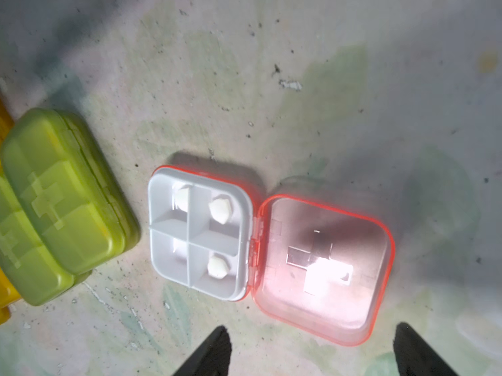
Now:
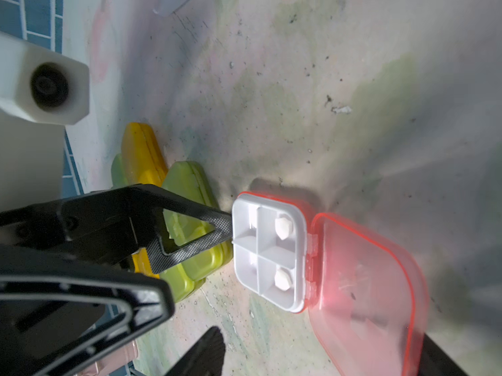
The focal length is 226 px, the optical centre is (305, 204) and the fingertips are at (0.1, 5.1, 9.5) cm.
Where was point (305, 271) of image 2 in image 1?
[249, 257]
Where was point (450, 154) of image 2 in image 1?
[389, 147]
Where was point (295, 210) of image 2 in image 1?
[239, 191]
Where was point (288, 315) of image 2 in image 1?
[218, 301]
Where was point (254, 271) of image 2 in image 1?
[181, 261]
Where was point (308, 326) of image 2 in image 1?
[242, 309]
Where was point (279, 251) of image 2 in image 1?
[214, 236]
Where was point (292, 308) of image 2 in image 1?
[232, 297]
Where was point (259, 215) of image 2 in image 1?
[190, 195]
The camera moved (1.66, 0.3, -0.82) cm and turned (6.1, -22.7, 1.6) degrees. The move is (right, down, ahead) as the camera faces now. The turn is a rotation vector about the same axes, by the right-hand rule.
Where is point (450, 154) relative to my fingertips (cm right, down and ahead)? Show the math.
Match in image 1: (389, 147)
Lens distortion: small
With the camera's turn undone = (389, 147) rotated by (-6.1, 22.7, -1.6) degrees = (510, 156)
Parallax in x = 510 - 450 = 60 px
Pixels from centre = 510 - 305 = 205 px
Depth = (focal length · move right - pixels from centre · move ahead) / parallax = (226 · 1.66 - 205 · (-0.82)) / 60 = (375.16 - (-168.1)) / 60 = 543.26 / 60 = 9.1 cm
Right of the camera = (x - centre x) · depth / focal length = (450 - 305) · 9.1 / 226 = 5.8 cm
Down from the camera = (y - centre y) · depth / focal length = (154 - 204) · 9.1 / 226 = -2.0 cm
Offset = (right, down, depth) - fingertips = (5.8, -2.0, 9.1) - (0.1, 5.1, 9.5) = (5.7, -7.1, -0.4) cm
Would the fingertips close on that exact spot? no
